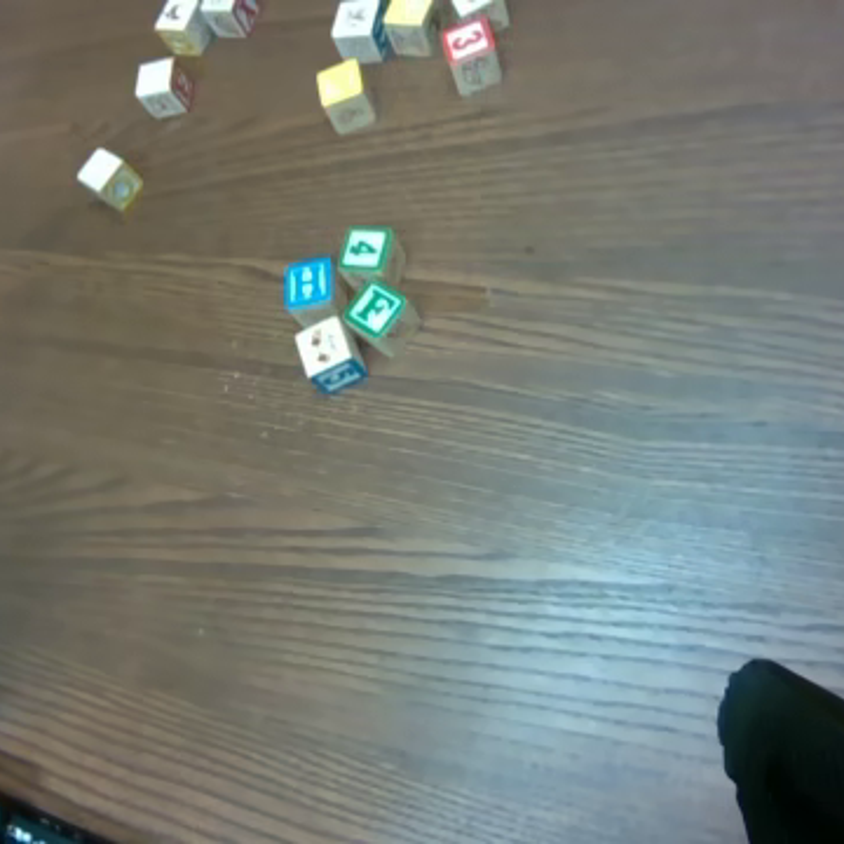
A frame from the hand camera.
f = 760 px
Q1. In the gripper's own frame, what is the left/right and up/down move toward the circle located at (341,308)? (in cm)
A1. 1.5 centimeters left, 6.2 centimeters down

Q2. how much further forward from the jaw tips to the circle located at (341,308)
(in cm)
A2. 38.4 centimeters

